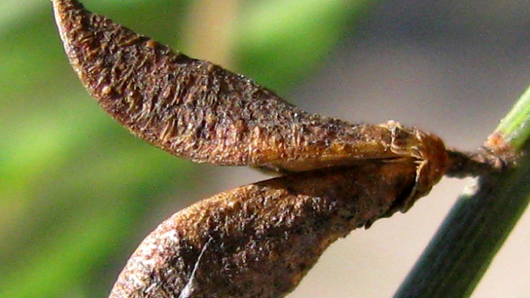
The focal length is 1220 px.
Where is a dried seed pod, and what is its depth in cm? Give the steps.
Location: (221, 106)
Edges: (66, 51), (435, 180)
Span in pixels = sqrt((435 - 66)**2 + (180 - 51)**2) = 391 px
Actual span ~ 1.5 cm
Distance from the camera = focal length * actual span / span in pixels = 1220 * 1.5 / 391 = 4.7 cm
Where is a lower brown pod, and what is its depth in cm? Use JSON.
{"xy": [225, 272], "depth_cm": 4.7}
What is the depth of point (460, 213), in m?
0.050
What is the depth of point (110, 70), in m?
0.046
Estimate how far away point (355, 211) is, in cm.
4.9
